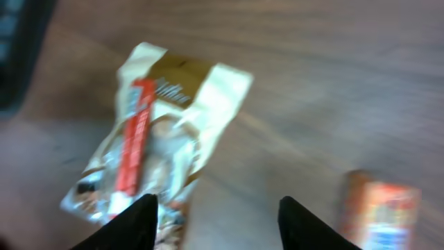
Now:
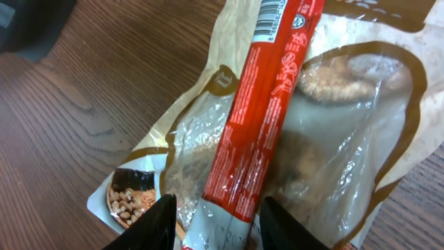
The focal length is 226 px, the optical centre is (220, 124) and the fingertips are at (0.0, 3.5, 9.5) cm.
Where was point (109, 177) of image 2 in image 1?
[73, 187]
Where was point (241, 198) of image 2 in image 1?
[130, 187]
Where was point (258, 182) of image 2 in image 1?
[135, 180]
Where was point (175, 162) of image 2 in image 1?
[106, 174]
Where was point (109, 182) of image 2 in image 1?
[73, 190]
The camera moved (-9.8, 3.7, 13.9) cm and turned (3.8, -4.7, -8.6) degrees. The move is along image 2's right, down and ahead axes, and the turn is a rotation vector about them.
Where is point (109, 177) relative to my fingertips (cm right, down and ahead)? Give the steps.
In image 1: (73, 187)
Lens distortion: small, but there's too little parallax to triangulate reliably
Depth by eye ≈ 14.1 cm
Right of the camera = (x - centre x) · depth / focal length = (109 - 220) · 14.1 / 226 = -6.9 cm
Down from the camera = (y - centre y) · depth / focal length = (177 - 124) · 14.1 / 226 = 3.3 cm
Offset = (right, down, depth) - fingertips = (-6.9, 3.3, 14.1) - (0.0, 3.5, 9.5) = (-6.9, -0.2, 4.6) cm
Would closing now pinch that exact spot? no
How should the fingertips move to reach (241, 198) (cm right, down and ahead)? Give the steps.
In image 1: (130, 187)
Lens distortion: small
With the camera's turn undone = (130, 187) rotated by (-3.8, 4.7, 8.6) degrees = (140, 188)
Shift in x = 140 - 241 = -101 px
Pixels from centre = 140 - 220 = -80 px
Depth = (focal length · move right - pixels from centre · move ahead) / shift = (226 · (-9.8) - (-80) · 13.9) / (-101) = (-2214.8 - (-1112)) / (-101) = -1102.8 / (-101) = 10.9 cm
Right of the camera = (x - centre x) · depth / focal length = (241 - 220) · 10.9 / 226 = 1.0 cm
Down from the camera = (y - centre y) · depth / focal length = (198 - 124) · 10.9 / 226 = 3.6 cm
Offset = (right, down, depth) - fingertips = (1.0, 3.6, 10.9) - (0.0, 3.5, 9.5) = (1.0, 0.1, 1.4) cm
Would closing now pinch that exact spot? maybe
